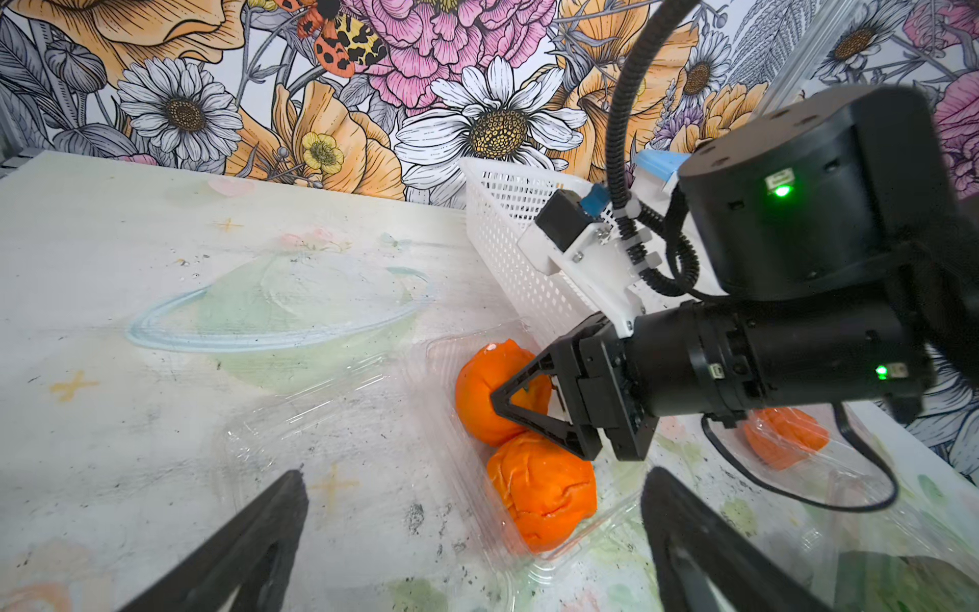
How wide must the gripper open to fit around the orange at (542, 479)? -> Looks like 0.06 meters.
